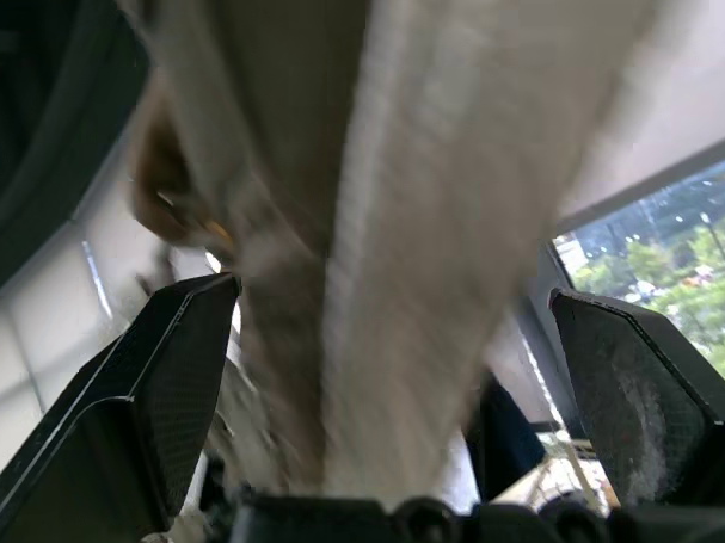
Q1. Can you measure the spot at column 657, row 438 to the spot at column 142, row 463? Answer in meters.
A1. approx. 0.078 meters

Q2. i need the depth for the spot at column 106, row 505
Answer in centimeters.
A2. approx. 6.4 centimeters

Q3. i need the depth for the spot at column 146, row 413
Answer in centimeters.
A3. approx. 6.5 centimeters

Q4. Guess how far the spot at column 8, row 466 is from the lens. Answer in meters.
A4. approx. 0.057 meters

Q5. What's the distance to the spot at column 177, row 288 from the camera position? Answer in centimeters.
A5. approx. 8.6 centimeters

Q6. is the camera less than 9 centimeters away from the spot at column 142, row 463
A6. yep

